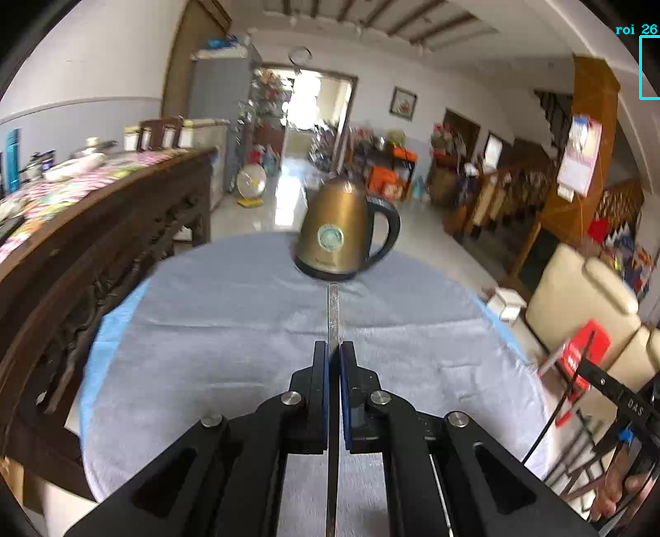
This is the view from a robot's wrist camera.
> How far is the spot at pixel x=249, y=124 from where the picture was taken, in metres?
Looks like 2.918 metres.
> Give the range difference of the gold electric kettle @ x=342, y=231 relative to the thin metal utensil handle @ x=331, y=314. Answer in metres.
It's 0.360 metres deeper.
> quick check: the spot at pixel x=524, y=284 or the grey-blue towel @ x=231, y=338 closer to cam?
The grey-blue towel @ x=231, y=338, I think.
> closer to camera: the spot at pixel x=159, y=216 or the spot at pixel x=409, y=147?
The closer one is the spot at pixel x=159, y=216.
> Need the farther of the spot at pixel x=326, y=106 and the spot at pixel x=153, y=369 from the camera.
The spot at pixel x=326, y=106 is farther.
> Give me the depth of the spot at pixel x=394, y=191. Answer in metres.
It's roughly 4.055 metres from the lens.
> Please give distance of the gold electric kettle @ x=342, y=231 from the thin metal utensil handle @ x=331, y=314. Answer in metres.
It comes to 0.380 metres.
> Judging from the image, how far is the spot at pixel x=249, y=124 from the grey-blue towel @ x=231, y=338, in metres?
Estimated: 3.573 metres.
